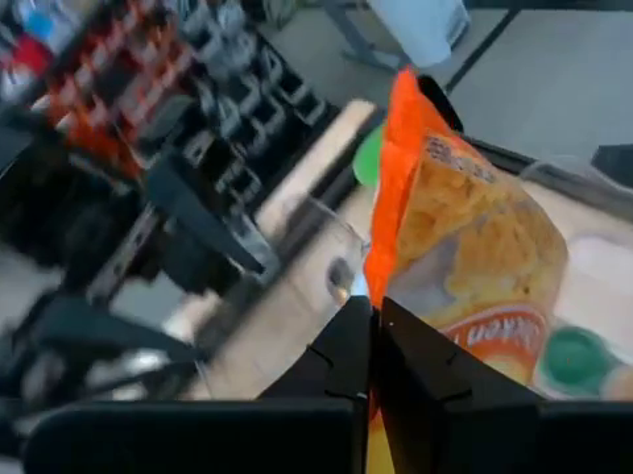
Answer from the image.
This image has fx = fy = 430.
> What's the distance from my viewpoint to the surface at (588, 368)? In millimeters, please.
259 mm.
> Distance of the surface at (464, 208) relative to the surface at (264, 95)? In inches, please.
85.8 in.
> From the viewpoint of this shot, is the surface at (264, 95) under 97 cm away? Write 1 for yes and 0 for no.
0
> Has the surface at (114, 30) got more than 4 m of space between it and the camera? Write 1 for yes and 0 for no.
0
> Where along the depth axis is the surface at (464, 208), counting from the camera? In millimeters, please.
116 mm.
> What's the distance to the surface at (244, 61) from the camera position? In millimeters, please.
2050 mm.
